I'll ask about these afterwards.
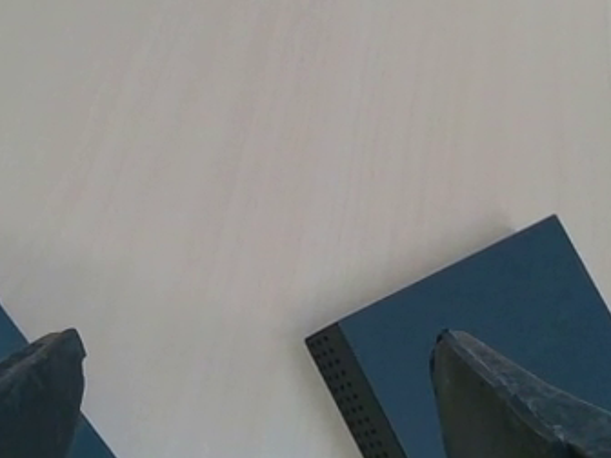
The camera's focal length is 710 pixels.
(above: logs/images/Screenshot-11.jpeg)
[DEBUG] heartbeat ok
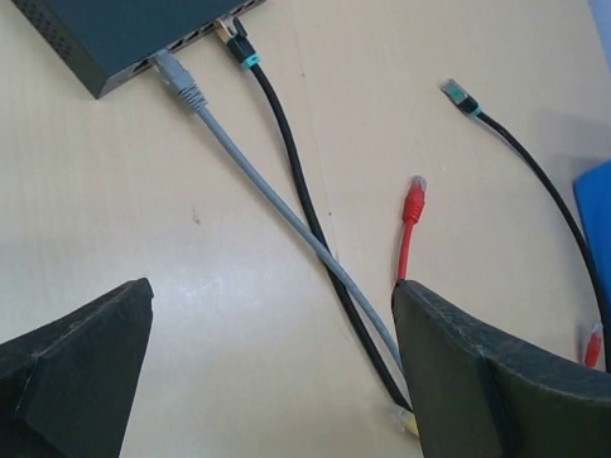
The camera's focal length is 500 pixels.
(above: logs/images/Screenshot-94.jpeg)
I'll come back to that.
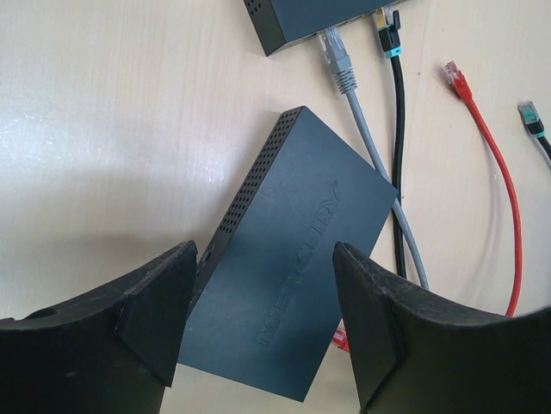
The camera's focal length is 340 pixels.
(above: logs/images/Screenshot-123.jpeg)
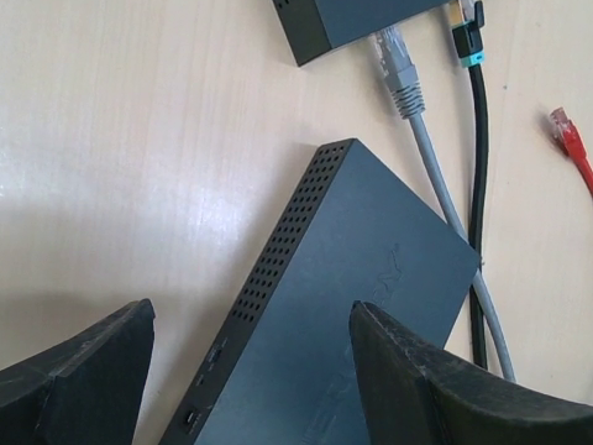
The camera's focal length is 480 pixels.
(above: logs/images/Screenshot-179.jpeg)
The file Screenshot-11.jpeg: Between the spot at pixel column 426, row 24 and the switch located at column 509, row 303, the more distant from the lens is the spot at pixel column 426, row 24.
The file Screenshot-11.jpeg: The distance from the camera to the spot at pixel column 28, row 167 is 255 mm.
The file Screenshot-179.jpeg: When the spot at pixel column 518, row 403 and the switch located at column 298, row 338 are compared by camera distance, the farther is the switch located at column 298, row 338.
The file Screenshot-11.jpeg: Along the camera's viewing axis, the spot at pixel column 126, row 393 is 239 mm out.
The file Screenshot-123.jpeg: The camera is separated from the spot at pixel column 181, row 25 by 184 mm.
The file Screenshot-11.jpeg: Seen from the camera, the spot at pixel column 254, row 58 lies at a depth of 335 mm.
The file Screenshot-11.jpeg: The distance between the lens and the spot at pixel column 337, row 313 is 299 mm.
